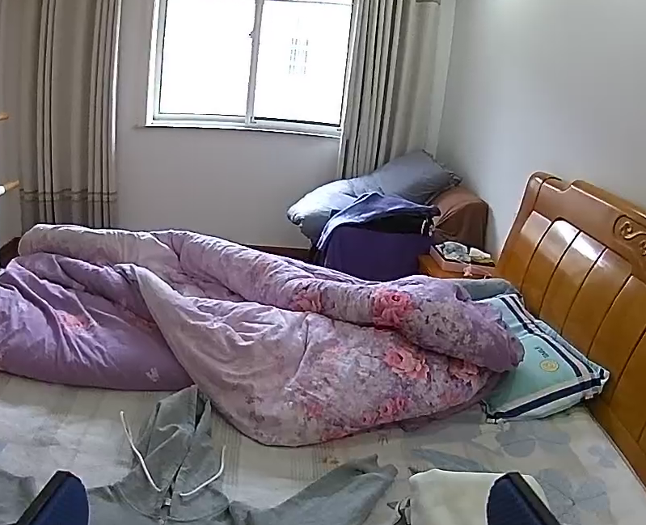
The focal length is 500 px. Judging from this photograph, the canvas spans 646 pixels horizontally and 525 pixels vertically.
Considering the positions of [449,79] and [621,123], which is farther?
[449,79]

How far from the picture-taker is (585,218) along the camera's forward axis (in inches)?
63.32

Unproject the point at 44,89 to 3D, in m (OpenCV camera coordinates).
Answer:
(-1.918, -1.301, 2.990)

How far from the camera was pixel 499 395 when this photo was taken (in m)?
1.32

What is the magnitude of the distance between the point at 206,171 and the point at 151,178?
0.40 meters

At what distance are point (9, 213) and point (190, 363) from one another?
9.479ft

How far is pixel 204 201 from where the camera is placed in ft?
11.56

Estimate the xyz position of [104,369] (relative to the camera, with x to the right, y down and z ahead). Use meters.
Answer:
(-0.558, 0.263, 1.168)

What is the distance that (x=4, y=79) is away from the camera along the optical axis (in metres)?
2.93

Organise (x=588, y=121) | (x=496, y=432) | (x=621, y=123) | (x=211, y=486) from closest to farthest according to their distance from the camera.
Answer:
(x=211, y=486) → (x=496, y=432) → (x=621, y=123) → (x=588, y=121)

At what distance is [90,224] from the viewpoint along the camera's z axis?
11.056 feet

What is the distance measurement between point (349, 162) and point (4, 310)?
258.5 cm

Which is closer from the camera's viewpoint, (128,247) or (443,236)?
(128,247)

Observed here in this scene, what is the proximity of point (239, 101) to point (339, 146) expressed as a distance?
78.7 cm

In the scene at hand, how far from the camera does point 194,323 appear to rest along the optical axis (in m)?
1.26

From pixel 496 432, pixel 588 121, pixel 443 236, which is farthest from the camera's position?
pixel 443 236

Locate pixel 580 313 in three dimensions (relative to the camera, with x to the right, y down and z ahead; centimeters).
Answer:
(85.7, 14.1, 149.8)

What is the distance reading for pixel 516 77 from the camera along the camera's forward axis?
7.749ft

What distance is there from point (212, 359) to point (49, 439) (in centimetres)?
44.9

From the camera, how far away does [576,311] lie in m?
1.52

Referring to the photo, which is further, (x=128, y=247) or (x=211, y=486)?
(x=128, y=247)

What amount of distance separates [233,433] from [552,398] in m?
0.89

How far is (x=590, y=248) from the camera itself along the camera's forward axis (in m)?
1.54
